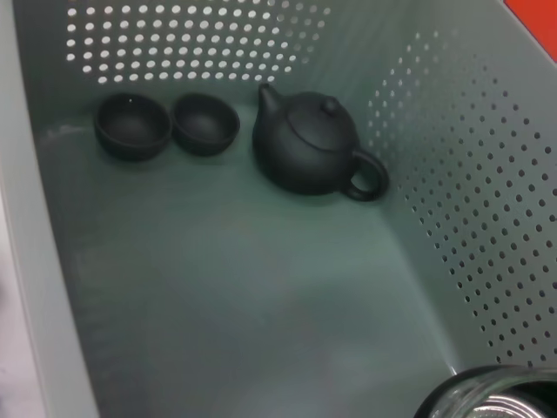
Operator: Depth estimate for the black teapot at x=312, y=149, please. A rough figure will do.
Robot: About 36 centimeters
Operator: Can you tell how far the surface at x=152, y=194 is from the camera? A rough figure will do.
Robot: About 35 centimeters
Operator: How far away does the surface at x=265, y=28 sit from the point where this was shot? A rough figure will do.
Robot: About 36 centimeters
